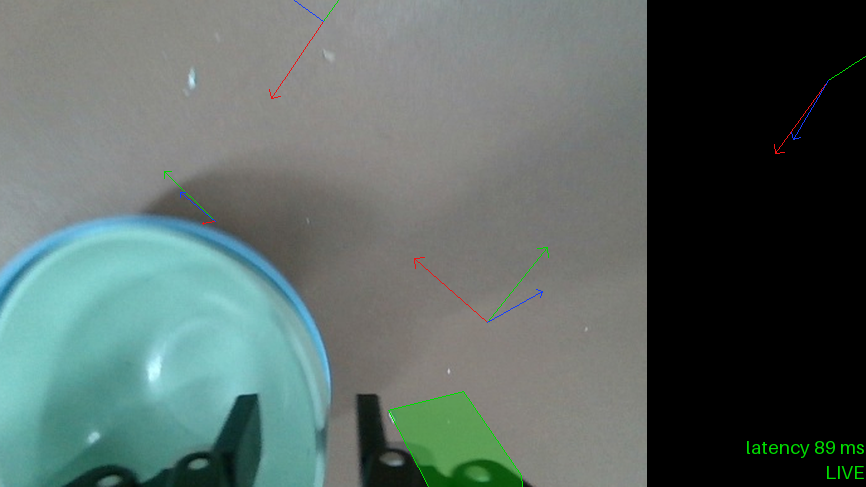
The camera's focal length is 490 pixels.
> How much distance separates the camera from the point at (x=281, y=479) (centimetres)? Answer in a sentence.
It's roughly 18.5 cm from the lens.
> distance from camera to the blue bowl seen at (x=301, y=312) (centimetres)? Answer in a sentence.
It's about 20.6 cm away.
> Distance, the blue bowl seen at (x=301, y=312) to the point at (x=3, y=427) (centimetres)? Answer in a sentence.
It's about 11.3 cm.
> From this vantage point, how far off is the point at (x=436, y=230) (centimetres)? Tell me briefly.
Roughly 21.9 cm.
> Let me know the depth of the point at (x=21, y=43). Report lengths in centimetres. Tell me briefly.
About 19.8 cm.
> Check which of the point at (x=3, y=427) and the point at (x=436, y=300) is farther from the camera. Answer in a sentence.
The point at (x=436, y=300) is farther.
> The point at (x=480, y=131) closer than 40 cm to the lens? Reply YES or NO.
YES.
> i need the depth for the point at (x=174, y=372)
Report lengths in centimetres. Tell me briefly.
Around 21.8 cm.
